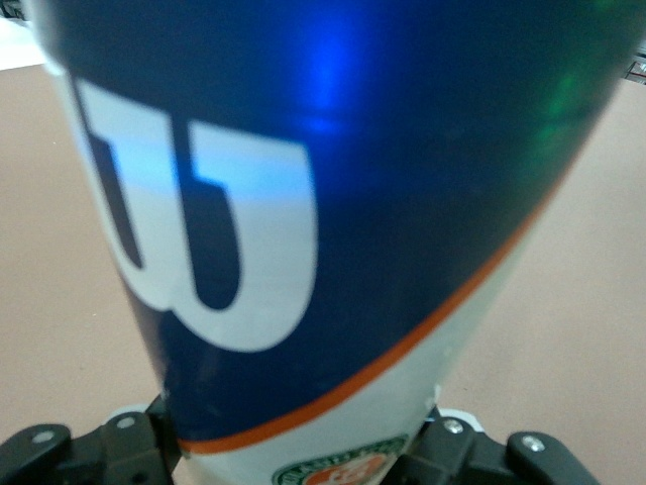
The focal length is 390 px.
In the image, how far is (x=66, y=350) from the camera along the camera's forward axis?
215 mm

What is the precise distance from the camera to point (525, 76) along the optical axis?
0.05 meters

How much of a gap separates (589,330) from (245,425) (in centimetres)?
29.0

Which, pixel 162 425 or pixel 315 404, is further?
pixel 162 425

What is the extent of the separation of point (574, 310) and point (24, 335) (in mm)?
362

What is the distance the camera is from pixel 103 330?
0.23 metres

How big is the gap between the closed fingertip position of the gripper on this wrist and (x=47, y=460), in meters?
0.09

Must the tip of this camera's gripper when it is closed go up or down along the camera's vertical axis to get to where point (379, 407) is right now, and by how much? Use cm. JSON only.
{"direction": "up", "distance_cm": 3.3}

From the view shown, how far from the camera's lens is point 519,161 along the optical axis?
88mm

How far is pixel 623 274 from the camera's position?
328 mm

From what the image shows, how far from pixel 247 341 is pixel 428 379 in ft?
0.13

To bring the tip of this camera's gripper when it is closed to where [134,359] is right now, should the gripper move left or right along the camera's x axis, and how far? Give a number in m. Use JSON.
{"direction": "left", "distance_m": 0.096}

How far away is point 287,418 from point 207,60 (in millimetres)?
56

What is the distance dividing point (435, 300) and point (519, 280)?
0.28 m

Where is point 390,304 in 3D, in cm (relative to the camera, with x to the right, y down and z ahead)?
(1.0, 0.9, 5.9)

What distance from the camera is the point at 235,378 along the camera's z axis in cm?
6.5

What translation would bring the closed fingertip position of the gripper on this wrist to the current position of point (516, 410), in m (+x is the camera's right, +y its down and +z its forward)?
(0.120, 0.032, 0.060)

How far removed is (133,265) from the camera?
0.209ft

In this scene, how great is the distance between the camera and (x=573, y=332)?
0.27 m

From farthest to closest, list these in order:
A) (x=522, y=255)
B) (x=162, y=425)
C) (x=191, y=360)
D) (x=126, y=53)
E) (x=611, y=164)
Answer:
(x=611, y=164) → (x=522, y=255) → (x=162, y=425) → (x=191, y=360) → (x=126, y=53)

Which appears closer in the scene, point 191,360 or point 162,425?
point 191,360

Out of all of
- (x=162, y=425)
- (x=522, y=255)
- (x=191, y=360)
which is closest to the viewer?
(x=191, y=360)

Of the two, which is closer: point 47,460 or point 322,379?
point 322,379

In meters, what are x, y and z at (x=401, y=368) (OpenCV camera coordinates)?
(0.013, 0.021, 0.067)

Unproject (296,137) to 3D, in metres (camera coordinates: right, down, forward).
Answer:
(-0.004, -0.013, 0.047)

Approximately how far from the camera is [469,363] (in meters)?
0.24

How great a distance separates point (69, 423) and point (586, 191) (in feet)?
1.63
